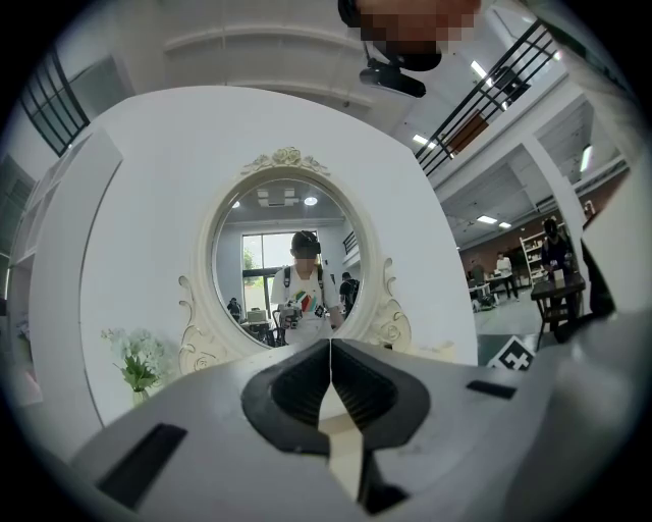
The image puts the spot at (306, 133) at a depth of fifty-seven centimetres.
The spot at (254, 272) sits forty-two centimetres from the camera.
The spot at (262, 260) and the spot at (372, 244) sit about thirty-four centimetres from each other.
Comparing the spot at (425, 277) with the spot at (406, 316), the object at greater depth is the spot at (425, 277).
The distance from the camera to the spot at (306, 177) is fifty-one centimetres.
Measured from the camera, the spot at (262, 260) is forty-three centimetres away.
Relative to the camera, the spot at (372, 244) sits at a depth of forty-eight centimetres.
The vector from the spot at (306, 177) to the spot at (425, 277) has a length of sixty centimetres.
